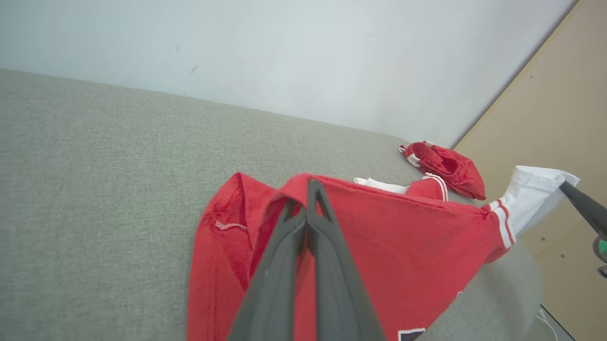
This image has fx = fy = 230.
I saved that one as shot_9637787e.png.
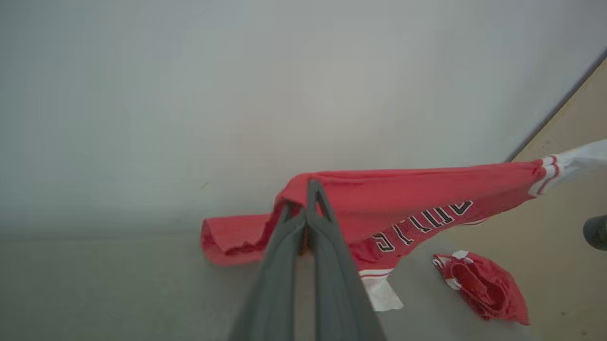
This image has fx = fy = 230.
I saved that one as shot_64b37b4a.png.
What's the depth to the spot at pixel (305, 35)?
31.9cm
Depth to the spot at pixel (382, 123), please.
46.0cm
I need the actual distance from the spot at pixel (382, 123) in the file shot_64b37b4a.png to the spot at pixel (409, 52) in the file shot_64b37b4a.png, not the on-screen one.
13.1cm
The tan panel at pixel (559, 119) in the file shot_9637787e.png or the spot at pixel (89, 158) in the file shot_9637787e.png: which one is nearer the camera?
The spot at pixel (89, 158) in the file shot_9637787e.png
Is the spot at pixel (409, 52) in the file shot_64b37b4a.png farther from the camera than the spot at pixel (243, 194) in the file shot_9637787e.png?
Yes
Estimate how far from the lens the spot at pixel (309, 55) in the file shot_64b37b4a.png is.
32.7cm
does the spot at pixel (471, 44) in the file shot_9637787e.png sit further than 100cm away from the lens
No
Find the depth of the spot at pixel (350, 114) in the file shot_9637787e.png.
69.1cm
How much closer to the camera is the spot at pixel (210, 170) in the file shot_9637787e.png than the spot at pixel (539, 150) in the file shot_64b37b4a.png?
55.5cm
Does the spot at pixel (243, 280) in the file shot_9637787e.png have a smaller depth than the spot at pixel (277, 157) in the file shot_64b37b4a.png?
Yes
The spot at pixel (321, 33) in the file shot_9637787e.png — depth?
49.5cm
